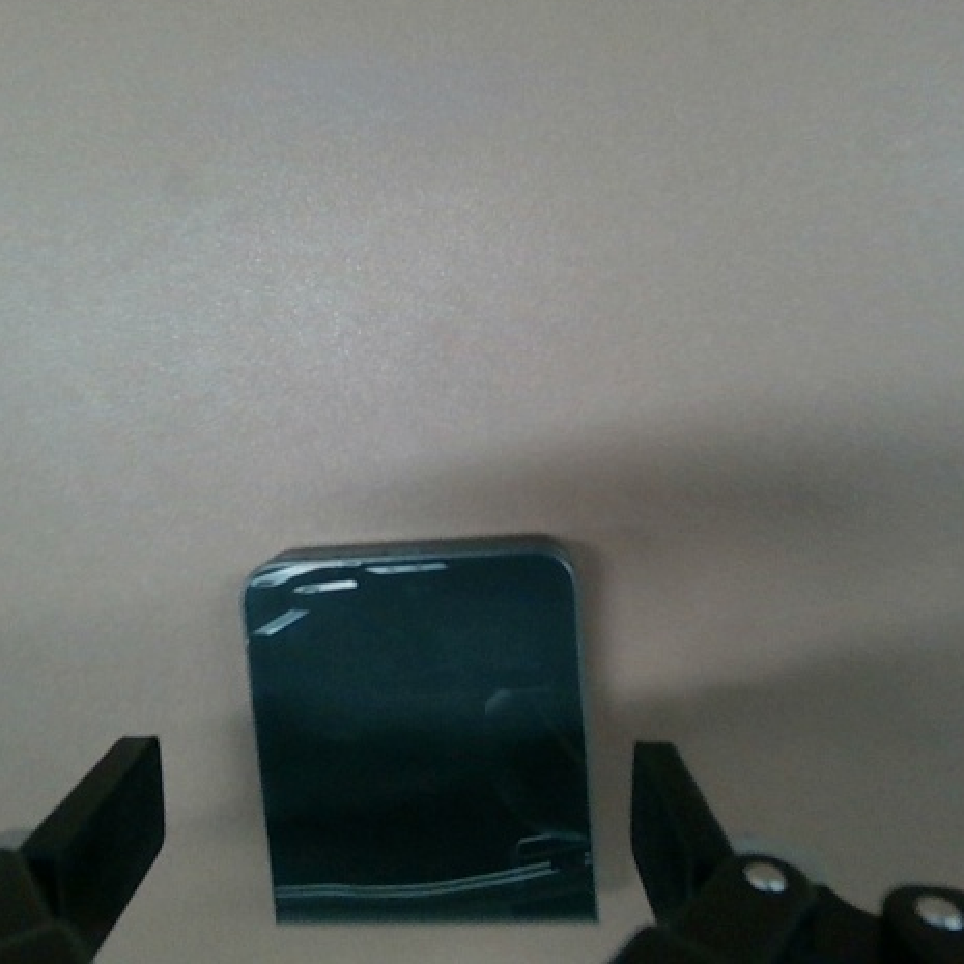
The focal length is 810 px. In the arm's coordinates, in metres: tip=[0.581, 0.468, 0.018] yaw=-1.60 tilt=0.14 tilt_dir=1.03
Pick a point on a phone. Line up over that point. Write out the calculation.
Phone: pixel (417, 668)
Where the gripper would land: (413, 741)
Gap right in the picture ≈ 0.002 m
Gap up in the picture ≈ 0.017 m
Picture right, in the arm's axes = (cos(yaw), sin(yaw)) = (cos(-1.60), sin(-1.60)) = (-0.029, -1.000)
Picture up, in the arm's axes = (-sin(yaw), cos(yaw)) = (1.000, -0.029)
Move = gap right × picture right + gap up × picture up = 0.002 × (-0.029, -1.000) + 0.017 × (1.000, -0.029) = (0.017, -0.002) m
Goal = tip + move = (0.581, 0.468) + (0.017, -0.002) = (0.598, 0.466) m
Distance to move = √(0.017² + (-0.002)²) = 0.017 m
Lined up to begin with (within 0.02 m)? 0.017 < 0.02, so yes
